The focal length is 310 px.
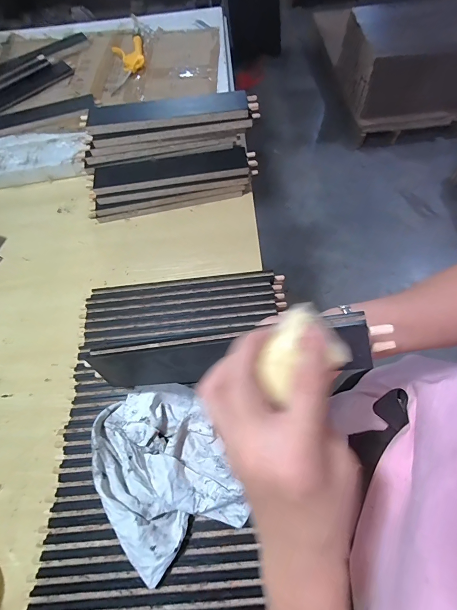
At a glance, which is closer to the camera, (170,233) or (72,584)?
(72,584)

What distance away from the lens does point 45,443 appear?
45.7 centimetres

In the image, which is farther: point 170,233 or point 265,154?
point 265,154

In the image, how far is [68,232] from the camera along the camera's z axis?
0.618 meters

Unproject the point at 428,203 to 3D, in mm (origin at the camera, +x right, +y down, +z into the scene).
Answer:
(1033, -521, 1621)

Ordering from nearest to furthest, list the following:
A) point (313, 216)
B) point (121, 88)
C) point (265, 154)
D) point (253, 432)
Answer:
point (253, 432) < point (121, 88) < point (313, 216) < point (265, 154)

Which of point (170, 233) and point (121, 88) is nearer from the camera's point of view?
point (170, 233)

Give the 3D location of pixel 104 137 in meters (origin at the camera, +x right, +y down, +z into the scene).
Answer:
(-0.223, -0.301, 0.567)

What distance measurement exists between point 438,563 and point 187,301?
14.99 inches

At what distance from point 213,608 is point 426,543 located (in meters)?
0.255

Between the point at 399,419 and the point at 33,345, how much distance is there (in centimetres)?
54.3

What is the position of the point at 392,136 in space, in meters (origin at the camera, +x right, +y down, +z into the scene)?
(0.939, -0.961, 1.796)

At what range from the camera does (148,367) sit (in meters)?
0.328

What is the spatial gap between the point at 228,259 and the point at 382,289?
3.949ft

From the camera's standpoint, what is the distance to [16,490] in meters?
0.445

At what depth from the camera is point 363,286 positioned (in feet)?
4.982

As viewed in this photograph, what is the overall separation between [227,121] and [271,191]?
3.935 feet

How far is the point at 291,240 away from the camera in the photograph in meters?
1.558

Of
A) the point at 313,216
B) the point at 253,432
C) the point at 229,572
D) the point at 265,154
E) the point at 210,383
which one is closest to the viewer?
the point at 253,432

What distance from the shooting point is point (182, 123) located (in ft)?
1.818

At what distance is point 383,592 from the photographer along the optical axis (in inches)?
8.83

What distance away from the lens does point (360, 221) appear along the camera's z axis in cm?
167.3

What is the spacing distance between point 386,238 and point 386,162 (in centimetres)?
51.7
